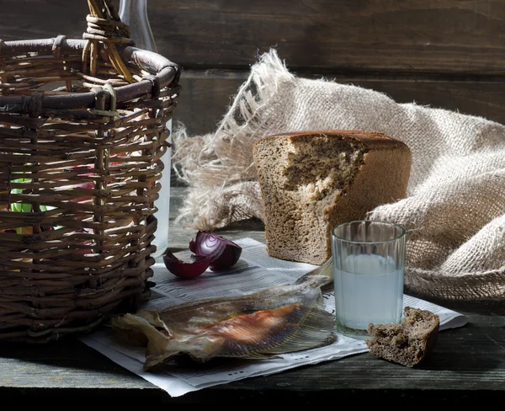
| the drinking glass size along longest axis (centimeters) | 10 |
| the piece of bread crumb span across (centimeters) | 6 |
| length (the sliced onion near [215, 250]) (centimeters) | 5 |
